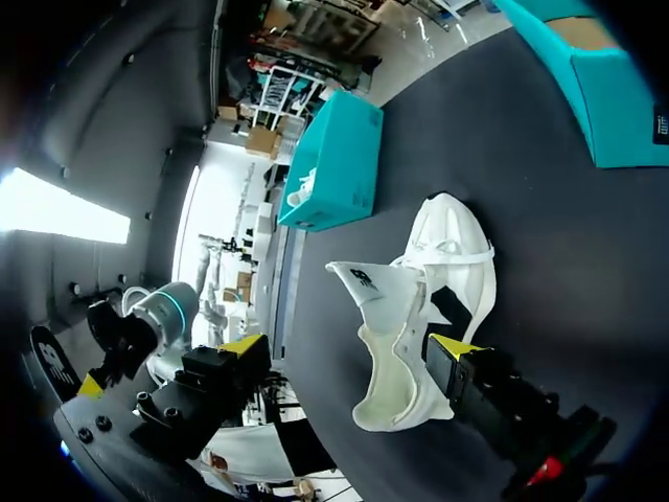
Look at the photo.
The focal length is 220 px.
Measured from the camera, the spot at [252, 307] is 4.11 m away.
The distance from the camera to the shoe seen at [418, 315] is 0.19 m.
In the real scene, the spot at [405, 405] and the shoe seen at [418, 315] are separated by 0.11 m, point to point.
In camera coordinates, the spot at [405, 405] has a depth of 0.19 m.
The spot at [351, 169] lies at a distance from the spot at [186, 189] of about 4.97 m.
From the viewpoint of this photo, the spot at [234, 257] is 4.01 m away.
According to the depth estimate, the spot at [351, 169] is 0.43 m from the camera.
